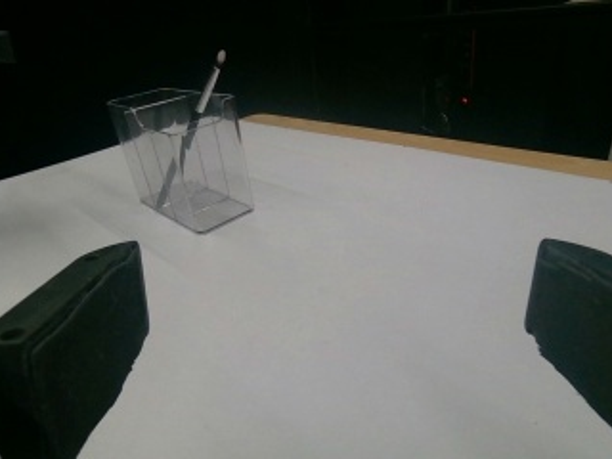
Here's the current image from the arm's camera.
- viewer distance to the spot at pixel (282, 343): 227 mm
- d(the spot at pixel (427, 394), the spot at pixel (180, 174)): 239 mm
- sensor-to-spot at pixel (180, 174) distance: 327 mm
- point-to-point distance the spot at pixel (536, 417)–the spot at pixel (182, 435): 152 mm
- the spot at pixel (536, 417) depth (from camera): 174 mm
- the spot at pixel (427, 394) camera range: 189 mm
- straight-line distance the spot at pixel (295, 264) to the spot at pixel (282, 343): 76 mm
